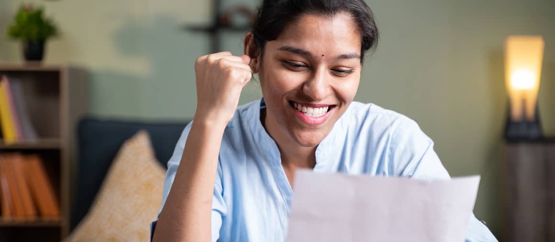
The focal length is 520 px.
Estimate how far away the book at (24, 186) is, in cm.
252.1
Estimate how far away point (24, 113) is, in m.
2.61
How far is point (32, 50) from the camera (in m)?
2.61
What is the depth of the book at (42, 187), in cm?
257.6
